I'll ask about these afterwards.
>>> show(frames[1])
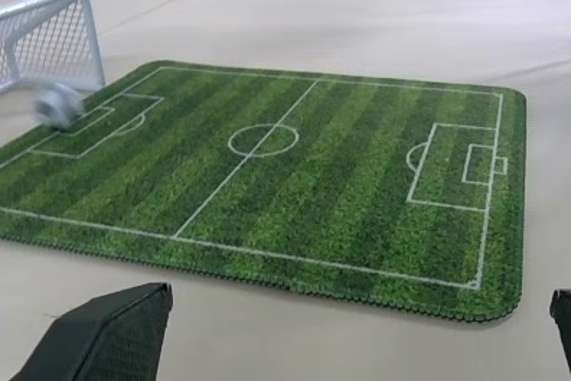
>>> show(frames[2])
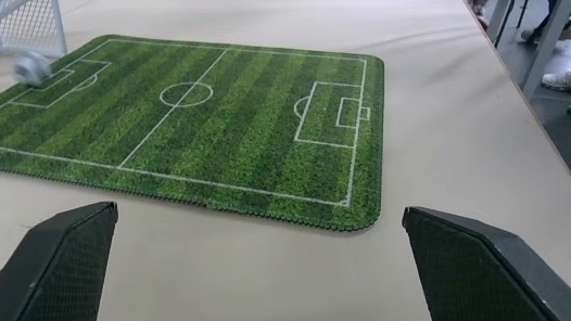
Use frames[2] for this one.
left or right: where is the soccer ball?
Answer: left
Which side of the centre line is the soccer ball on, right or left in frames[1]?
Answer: left
